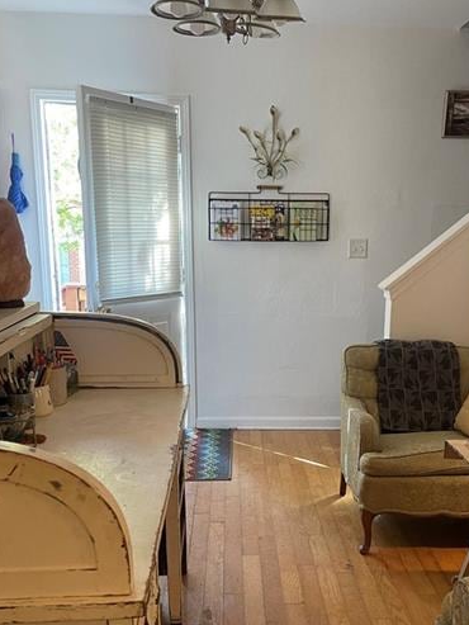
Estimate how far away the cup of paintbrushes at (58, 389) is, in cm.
236.9
